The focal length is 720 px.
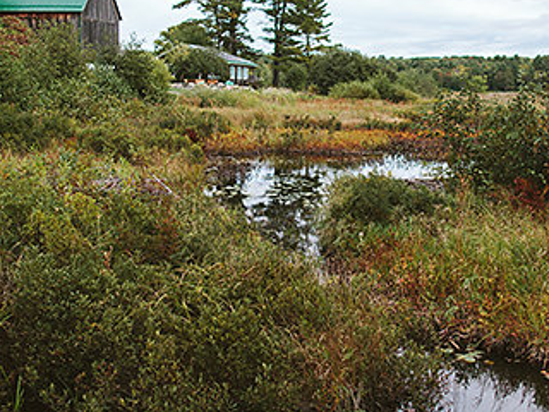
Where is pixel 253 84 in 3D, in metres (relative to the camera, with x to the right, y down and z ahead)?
(-1.35, -8.08, 47.54)

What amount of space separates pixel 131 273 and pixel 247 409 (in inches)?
56.8

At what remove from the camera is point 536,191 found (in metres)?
8.69

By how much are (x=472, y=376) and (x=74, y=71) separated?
15.6m

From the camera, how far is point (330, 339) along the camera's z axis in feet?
15.7

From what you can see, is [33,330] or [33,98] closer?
[33,330]

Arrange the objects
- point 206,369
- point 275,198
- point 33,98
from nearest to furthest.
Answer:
point 206,369 < point 275,198 < point 33,98

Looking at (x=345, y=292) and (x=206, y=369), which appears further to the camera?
(x=345, y=292)

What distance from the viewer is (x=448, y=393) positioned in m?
5.18

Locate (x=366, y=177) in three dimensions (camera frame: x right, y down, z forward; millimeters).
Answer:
(1351, -416, 10339)

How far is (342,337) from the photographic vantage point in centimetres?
480

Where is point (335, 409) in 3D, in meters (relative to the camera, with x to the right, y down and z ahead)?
(0.39, 1.27, 4.54)

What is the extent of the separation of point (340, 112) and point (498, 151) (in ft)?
63.5

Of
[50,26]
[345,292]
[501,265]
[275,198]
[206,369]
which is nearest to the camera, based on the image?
[206,369]

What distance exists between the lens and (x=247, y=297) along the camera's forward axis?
5221mm

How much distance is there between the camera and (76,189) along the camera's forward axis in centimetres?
728

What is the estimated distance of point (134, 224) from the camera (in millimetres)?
6164

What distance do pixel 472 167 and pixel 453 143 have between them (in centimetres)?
52

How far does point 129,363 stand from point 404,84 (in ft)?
140

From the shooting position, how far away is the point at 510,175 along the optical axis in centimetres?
923

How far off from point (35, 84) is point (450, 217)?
10747 millimetres

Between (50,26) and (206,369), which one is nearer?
(206,369)

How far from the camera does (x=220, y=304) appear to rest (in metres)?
4.97
